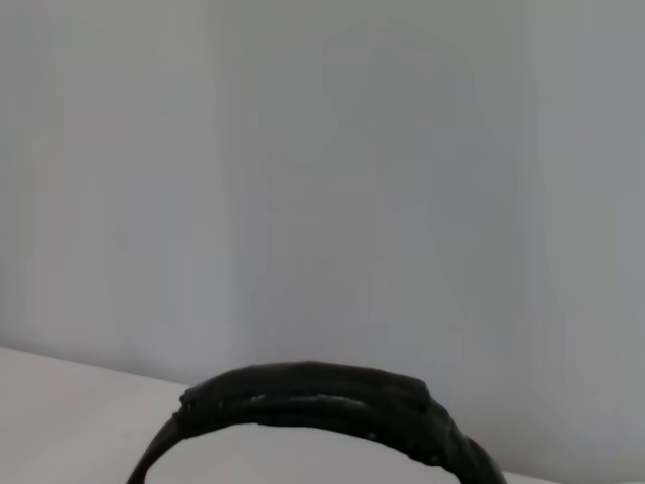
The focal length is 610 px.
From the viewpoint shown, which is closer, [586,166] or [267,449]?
[586,166]

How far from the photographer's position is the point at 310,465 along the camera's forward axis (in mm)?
495

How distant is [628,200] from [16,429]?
0.576 metres

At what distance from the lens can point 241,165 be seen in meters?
0.561

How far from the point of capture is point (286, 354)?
593mm

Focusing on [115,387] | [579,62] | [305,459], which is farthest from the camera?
[115,387]

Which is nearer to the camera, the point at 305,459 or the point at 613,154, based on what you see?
the point at 613,154

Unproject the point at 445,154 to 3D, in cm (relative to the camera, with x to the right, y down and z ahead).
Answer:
(8.8, -6.7, 46.1)

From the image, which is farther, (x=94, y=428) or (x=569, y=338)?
(x=94, y=428)

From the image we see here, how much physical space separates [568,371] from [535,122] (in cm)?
18.5

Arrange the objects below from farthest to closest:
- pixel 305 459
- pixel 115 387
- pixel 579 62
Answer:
pixel 115 387
pixel 305 459
pixel 579 62

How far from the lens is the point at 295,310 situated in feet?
1.882

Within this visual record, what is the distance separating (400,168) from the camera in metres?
0.483

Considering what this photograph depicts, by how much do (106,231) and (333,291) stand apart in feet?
0.948

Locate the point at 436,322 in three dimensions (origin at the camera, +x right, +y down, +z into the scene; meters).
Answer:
(0.088, 0.065, 0.502)

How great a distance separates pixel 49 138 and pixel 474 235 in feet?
1.599

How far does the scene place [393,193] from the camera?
0.491 meters

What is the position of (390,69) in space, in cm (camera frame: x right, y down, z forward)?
(4.6, -13.2, 46.5)

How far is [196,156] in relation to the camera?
0.586 meters

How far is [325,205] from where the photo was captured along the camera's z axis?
1.728ft

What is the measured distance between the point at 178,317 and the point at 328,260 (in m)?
0.209

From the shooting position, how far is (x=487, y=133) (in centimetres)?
44.2

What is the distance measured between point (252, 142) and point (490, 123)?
8.44 inches
